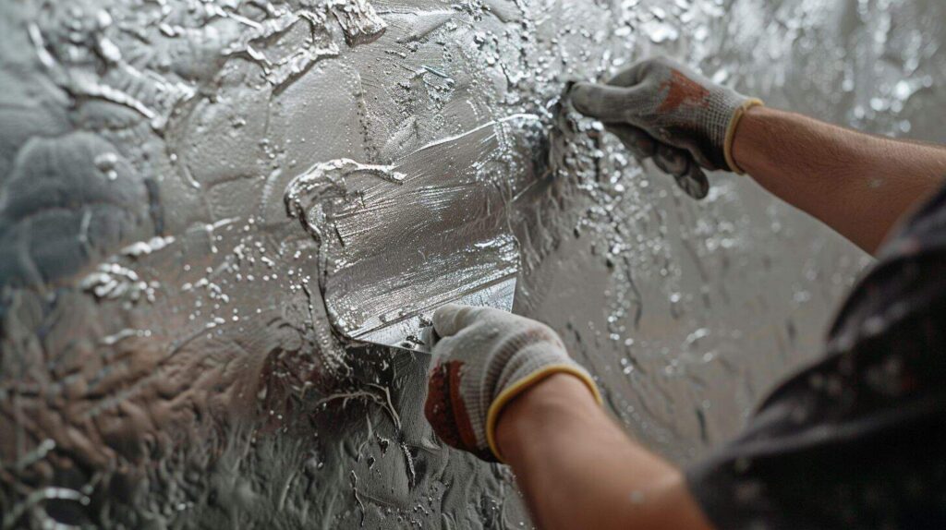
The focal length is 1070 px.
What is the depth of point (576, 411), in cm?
68.5
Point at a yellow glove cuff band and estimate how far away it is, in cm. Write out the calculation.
Position in the image: (523, 389)
Endpoints: (486, 422), (580, 368)
Size in the image = √((580 − 486)² + (422 − 368)²) = 108 px
True size ≈ 7.2 cm
Distance from the camera = focal length × true size / size in the image = 1070 × 7.2 / 108 = 71.3 cm
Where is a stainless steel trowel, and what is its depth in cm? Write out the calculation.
Position in the image: (417, 234)
Endpoints: (323, 295), (529, 154)
Size in the image = √((529 − 323)² + (295 − 154)²) = 250 px
True size ≈ 20.3 cm
Distance from the camera = focal length × true size / size in the image = 1070 × 20.3 / 250 = 86.9 cm
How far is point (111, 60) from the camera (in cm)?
68.3
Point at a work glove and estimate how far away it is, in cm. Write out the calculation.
Position in the image: (670, 118)
Endpoints: (576, 84), (742, 171)
Size in the image = √((742 − 576)² + (171 − 84)²) = 187 px
True size ≈ 17.2 cm
Distance from the camera = focal length × true size / size in the image = 1070 × 17.2 / 187 = 98.4 cm
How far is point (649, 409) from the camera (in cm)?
112.6
